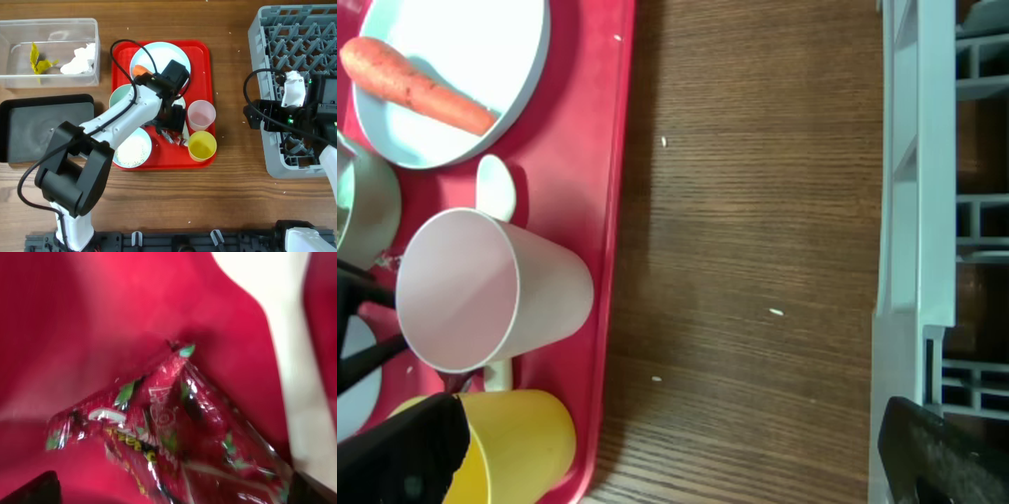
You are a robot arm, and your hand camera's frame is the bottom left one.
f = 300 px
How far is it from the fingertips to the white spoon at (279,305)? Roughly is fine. About 0.07 m from the white spoon at (279,305).
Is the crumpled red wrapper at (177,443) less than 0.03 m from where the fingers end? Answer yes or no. Yes.
